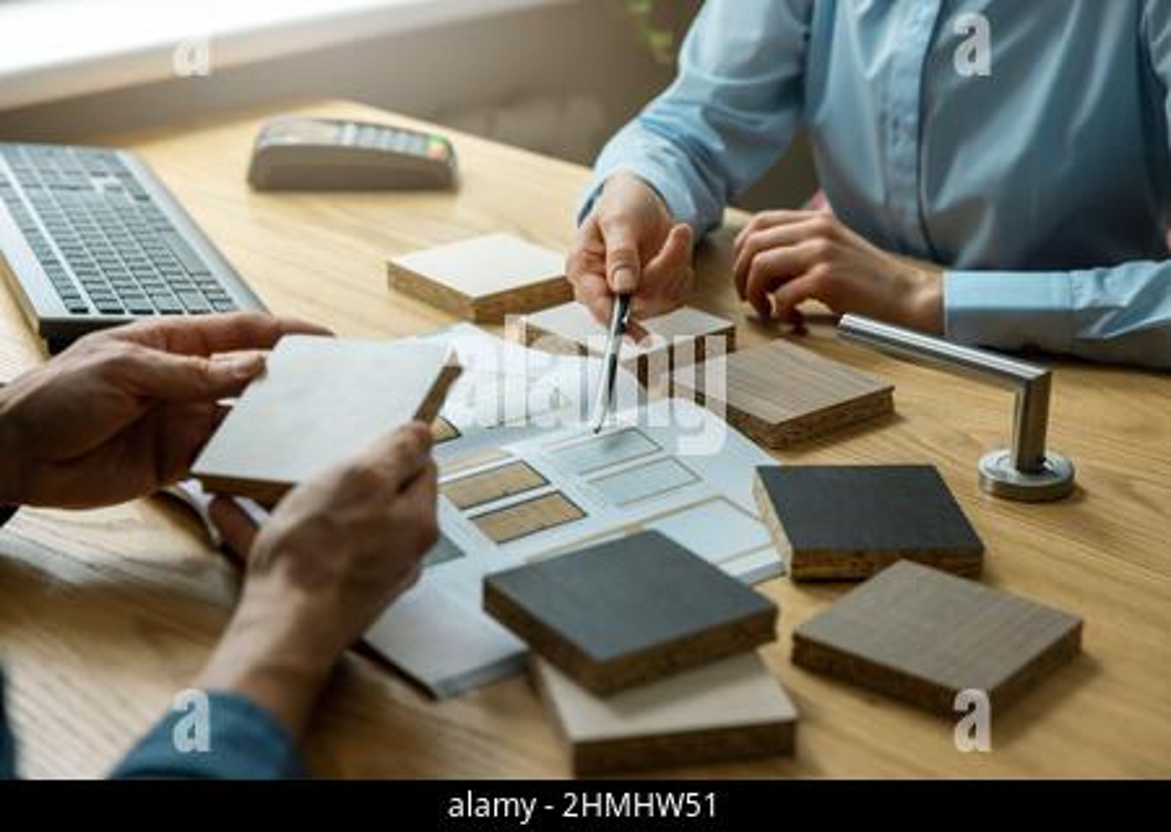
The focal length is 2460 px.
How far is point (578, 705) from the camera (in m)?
1.085
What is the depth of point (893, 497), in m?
1.259
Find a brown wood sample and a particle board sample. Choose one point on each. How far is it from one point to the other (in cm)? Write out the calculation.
Brown wood sample: pixel (938, 638), depth ≈ 113.7 cm
Particle board sample: pixel (628, 612), depth ≈ 111.7 cm
Gap across the image ≈ 14.4 cm
Depth gap = 113.7 - 111.7 = 2.0 cm
Straight-line distance = √(gap across the image² + depth gap²) = √(14.4² + 2.0²) = 14.5 cm
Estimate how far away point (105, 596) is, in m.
1.207
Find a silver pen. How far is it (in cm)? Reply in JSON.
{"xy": [610, 362], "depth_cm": 140.4}
